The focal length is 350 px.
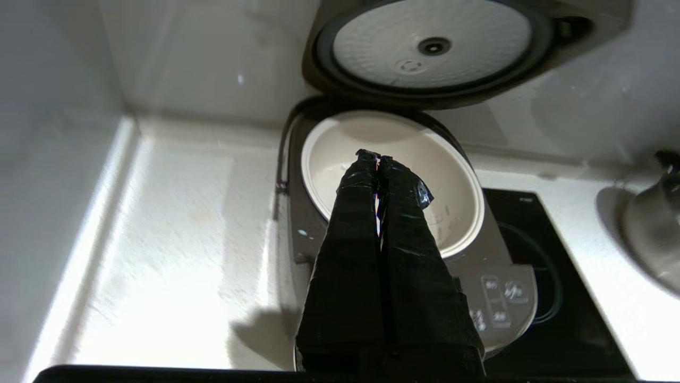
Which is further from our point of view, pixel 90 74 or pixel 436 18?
pixel 90 74

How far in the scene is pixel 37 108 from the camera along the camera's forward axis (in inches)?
12.20

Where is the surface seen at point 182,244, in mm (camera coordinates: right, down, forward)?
(-219, 65, 474)

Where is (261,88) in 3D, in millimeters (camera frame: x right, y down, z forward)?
(-127, -173, 548)

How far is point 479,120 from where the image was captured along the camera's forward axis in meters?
0.65

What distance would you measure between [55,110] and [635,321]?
2.938 ft

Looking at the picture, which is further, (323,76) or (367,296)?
(323,76)

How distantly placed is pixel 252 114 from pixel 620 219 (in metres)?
0.81

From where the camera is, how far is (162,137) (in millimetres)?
577

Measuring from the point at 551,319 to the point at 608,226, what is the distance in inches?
13.16

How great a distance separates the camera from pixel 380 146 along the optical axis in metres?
0.52

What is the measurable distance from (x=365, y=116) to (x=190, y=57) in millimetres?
266

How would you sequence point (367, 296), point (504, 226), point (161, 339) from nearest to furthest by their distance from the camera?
point (367, 296)
point (161, 339)
point (504, 226)

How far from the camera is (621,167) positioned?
81.4 cm

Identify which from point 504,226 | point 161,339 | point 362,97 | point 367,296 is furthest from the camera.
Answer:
point 504,226

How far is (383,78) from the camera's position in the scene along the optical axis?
1.443 feet

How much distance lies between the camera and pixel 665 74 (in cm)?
60.8

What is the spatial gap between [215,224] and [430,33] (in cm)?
37.8

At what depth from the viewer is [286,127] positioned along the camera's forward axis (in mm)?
456

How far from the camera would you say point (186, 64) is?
50.2cm

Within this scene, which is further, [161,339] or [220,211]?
[220,211]

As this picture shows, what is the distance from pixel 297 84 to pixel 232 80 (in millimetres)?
100

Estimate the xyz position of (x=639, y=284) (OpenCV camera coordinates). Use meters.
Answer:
(0.573, 0.167, 0.660)
